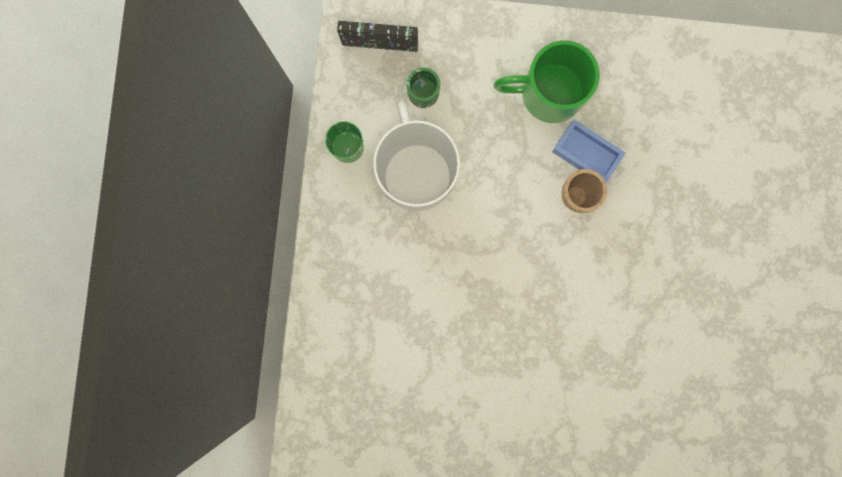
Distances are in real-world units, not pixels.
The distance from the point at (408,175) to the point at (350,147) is 8.3 cm.
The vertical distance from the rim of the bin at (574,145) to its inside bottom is 1.9 cm.
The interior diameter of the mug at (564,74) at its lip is 7.4 cm.
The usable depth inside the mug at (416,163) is 11.6 cm.
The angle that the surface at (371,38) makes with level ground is 90°.
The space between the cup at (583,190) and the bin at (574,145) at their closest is 1.0 cm.
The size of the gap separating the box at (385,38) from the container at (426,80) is 3.3 cm.
